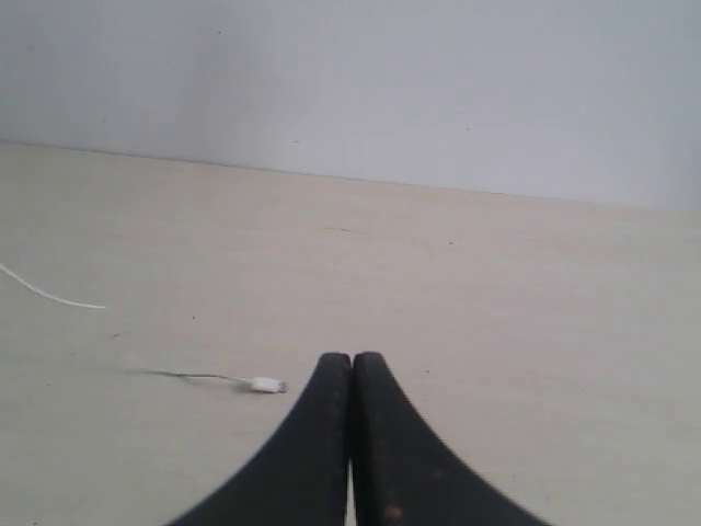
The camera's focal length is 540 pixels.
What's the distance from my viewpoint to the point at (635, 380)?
Estimated at 41.4 centimetres.
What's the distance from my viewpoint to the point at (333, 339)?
Estimated at 43.1 centimetres.
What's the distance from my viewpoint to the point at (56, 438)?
Estimated at 33.6 centimetres.
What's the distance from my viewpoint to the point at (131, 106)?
Estimated at 69.5 centimetres.
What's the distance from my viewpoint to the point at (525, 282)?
Estimated at 52.1 centimetres.
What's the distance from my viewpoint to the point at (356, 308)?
Estimated at 46.8 centimetres.
